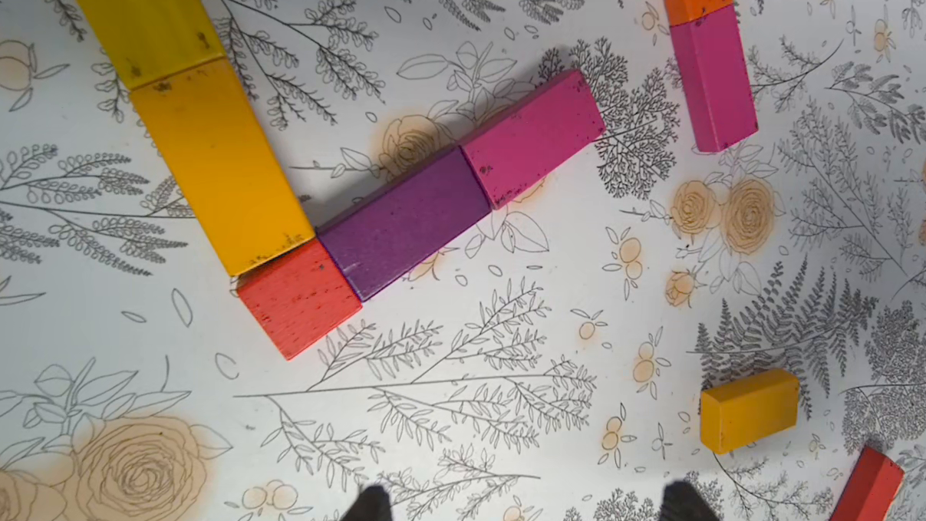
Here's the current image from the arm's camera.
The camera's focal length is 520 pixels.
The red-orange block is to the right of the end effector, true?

No.

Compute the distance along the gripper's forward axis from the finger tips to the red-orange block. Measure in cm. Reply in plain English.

Looks like 8.5 centimeters.

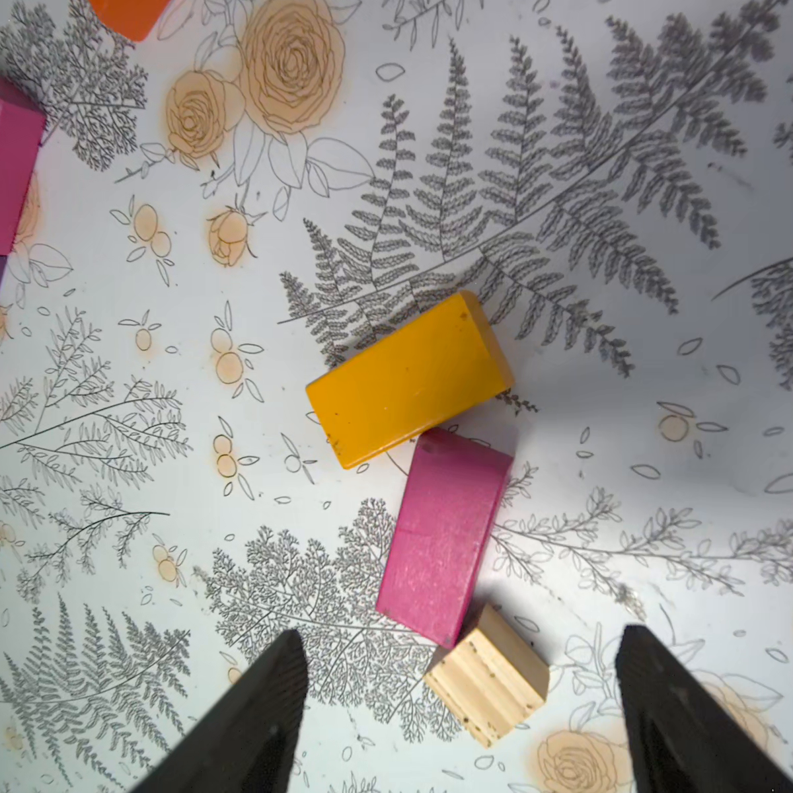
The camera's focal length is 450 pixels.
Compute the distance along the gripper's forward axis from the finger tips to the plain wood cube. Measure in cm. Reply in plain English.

Looks like 2.6 centimeters.

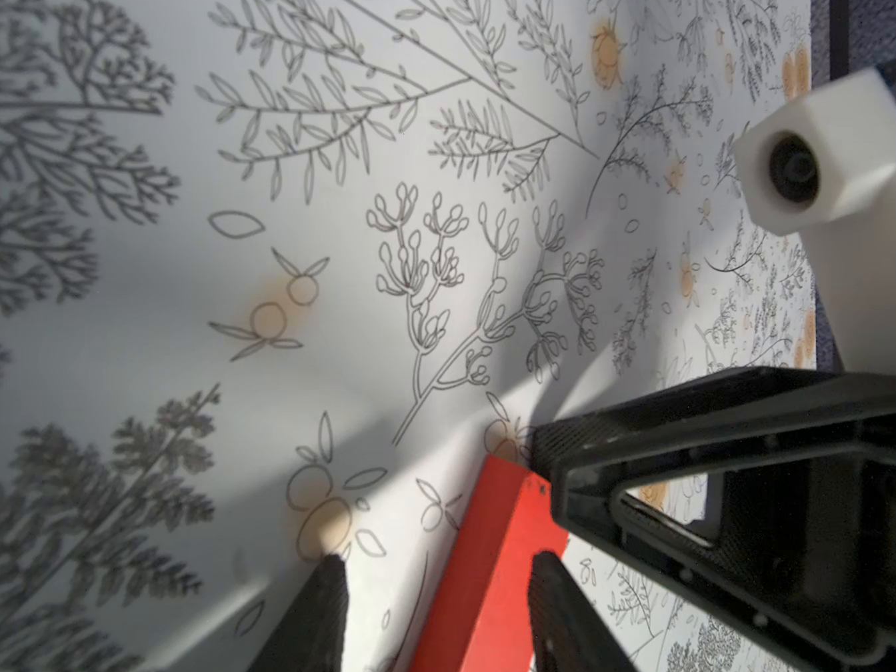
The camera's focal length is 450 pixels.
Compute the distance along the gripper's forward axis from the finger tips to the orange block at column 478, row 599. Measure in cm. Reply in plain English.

Looks like 0.7 centimeters.

